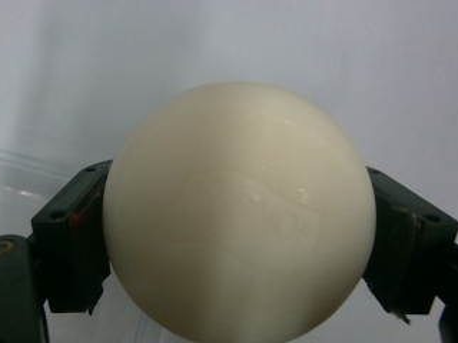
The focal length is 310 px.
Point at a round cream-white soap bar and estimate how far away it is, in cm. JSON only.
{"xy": [239, 212], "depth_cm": 6.5}
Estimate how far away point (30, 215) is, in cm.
14.5
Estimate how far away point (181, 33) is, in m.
0.135
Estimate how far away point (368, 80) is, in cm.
13.1
